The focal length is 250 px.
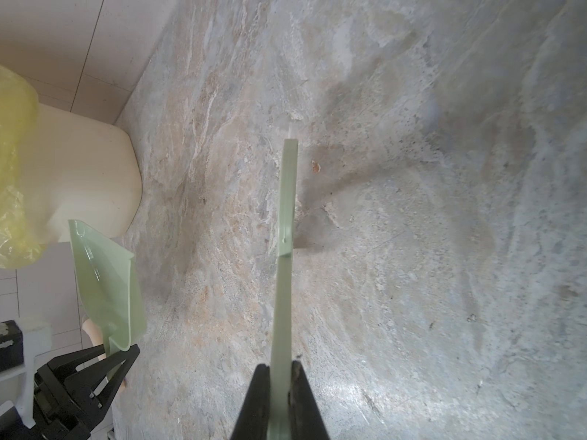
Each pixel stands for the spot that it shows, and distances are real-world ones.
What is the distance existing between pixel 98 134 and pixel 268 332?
0.433 meters

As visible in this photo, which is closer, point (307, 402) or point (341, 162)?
point (307, 402)

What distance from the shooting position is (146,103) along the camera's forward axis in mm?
444

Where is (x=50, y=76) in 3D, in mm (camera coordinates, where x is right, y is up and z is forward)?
(-459, 255, 446)

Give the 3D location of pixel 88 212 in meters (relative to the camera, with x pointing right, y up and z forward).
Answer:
(-0.362, 0.013, 0.408)

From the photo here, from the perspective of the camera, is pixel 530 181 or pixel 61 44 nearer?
pixel 530 181

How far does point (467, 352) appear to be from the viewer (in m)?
0.156

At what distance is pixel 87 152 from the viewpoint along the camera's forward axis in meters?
0.386

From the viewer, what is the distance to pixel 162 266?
16.13 inches

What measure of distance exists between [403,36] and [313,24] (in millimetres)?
82

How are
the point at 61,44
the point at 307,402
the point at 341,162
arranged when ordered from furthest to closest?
the point at 61,44 > the point at 341,162 > the point at 307,402

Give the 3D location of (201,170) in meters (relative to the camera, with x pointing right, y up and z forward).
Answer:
(-0.129, 0.063, 0.335)

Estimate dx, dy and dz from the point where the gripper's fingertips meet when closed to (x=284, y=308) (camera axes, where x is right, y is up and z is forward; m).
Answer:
(0.005, 0.024, 0.006)

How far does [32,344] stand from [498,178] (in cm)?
38.9

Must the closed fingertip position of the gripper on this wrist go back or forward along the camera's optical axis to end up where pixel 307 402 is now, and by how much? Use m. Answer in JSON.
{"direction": "back", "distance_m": 0.020}

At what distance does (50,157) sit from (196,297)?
0.290m

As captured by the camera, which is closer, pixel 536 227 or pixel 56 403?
pixel 536 227

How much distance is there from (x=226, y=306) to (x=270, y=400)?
247mm

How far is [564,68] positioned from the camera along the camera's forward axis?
0.139m

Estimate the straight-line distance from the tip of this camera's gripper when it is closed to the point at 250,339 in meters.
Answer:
0.201

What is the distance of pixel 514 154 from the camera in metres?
0.148

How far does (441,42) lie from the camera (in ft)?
0.558

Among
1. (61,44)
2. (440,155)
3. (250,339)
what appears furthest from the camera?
(61,44)

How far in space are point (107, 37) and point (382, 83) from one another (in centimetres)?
48.6

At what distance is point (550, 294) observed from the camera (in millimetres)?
137

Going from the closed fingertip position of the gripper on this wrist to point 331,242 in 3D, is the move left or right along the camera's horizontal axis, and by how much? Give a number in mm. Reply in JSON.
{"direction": "right", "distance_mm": 40}

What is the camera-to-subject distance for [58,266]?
2.156 ft
